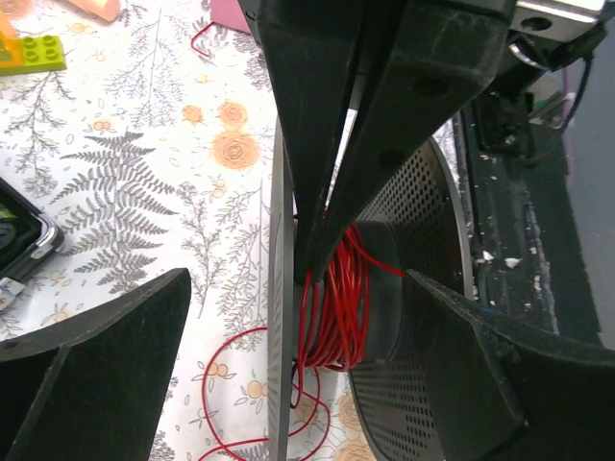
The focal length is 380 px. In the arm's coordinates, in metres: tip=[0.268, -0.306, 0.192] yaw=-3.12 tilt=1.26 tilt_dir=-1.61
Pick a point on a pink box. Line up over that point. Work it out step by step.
Pink box: at (227, 14)
Going straight down, the gripper lands at: (259, 332)
Offset right in the image ≈ -0.051 m
Offset up in the image ≈ 0.318 m
Image right, in the arm's axes = (cos(yaw), sin(yaw)) = (cos(-3.12), sin(-3.12)) = (-1.000, -0.022)
Image up, in the arm's axes = (-sin(yaw), cos(yaw)) = (0.022, -1.000)
Move = offset right × image right + offset up × image up = -0.051 × (-1.000, -0.022) + 0.318 × (0.022, -1.000) = (0.058, -0.317) m
Goal = tip + move = (0.268, -0.306) + (0.058, -0.317) = (0.326, -0.623) m
Length of the move = √(0.058² + (-0.317)²) = 0.322 m
Lined up before the move (within 0.02 m)? 0.322 ≥ 0.02, so no
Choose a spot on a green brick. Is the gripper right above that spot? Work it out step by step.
Green brick: at (41, 52)
Going straight down, the gripper lands at: (259, 332)
Offset right in the image ≈ -0.214 m
Offset up in the image ≈ 0.242 m
Image right, in the arm's axes = (cos(yaw), sin(yaw)) = (cos(-3.12), sin(-3.12)) = (-1.000, -0.022)
Image up, in the arm's axes = (-sin(yaw), cos(yaw)) = (0.022, -1.000)
Move = offset right × image right + offset up × image up = -0.214 × (-1.000, -0.022) + 0.242 × (0.022, -1.000) = (0.219, -0.237) m
Goal = tip + move = (0.268, -0.306) + (0.219, -0.237) = (0.487, -0.543) m
Length of the move = √(0.219² + (-0.237)²) = 0.323 m
Lined up (within 0.02 m)? 0.323 ≥ 0.02, so no
